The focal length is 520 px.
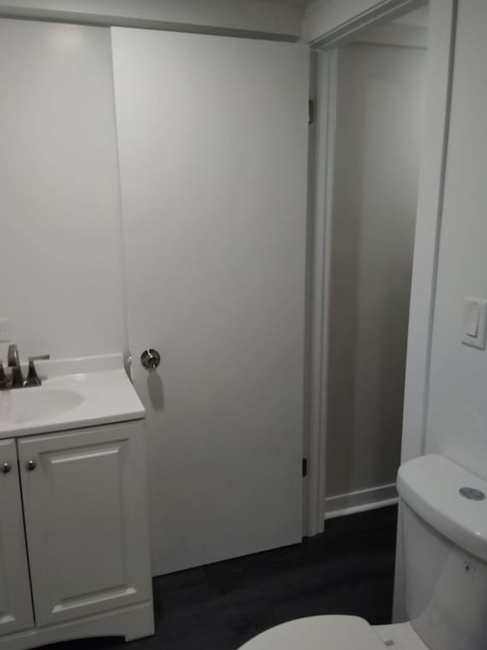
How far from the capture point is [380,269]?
7.79 feet

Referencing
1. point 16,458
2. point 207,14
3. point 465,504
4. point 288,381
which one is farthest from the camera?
point 288,381

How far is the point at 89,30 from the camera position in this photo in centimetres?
179

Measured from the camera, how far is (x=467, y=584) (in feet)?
3.67

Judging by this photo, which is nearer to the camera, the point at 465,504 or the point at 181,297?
the point at 465,504

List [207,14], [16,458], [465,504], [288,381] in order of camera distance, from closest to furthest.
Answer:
[465,504]
[16,458]
[207,14]
[288,381]

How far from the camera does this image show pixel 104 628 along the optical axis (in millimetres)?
1737

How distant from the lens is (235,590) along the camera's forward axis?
6.63ft

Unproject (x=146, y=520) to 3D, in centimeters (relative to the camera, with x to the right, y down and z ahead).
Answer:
(-32, 64, 171)

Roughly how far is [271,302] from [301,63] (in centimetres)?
90

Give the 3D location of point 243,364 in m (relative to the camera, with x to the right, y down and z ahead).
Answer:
(0.00, 0.16, 2.07)

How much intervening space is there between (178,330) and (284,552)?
3.60 ft

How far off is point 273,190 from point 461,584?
1415mm

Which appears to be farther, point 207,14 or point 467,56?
point 207,14

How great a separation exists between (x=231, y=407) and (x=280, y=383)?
23 cm

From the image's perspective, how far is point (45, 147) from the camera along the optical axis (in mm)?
1824

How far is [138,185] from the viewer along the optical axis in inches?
71.7

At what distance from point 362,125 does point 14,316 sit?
1.60 metres

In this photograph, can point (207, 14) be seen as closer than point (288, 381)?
Yes

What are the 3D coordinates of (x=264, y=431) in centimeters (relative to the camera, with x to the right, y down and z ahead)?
(9, 44, 216)

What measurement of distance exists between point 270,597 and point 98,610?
64 centimetres

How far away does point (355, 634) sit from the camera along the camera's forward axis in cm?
121

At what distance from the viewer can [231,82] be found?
1855 mm
